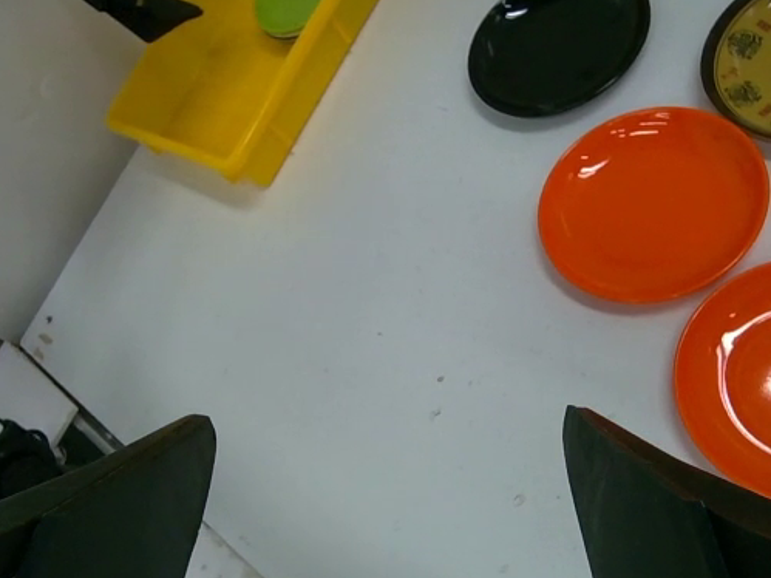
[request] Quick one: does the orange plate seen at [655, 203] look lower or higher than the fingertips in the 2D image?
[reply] higher
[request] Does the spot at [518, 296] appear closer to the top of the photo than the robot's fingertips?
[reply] yes
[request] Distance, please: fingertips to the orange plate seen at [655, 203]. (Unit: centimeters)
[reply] 35.0 cm
